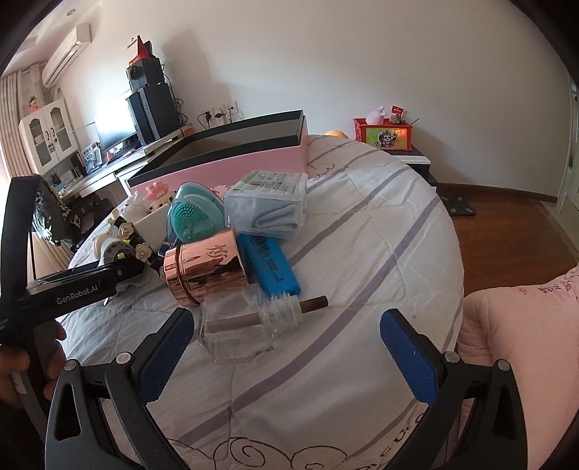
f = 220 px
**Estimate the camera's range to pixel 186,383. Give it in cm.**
Maybe 10 cm.

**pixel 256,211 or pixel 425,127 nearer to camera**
Pixel 256,211 sits closer.

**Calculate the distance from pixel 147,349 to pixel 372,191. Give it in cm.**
Just about 23 cm.

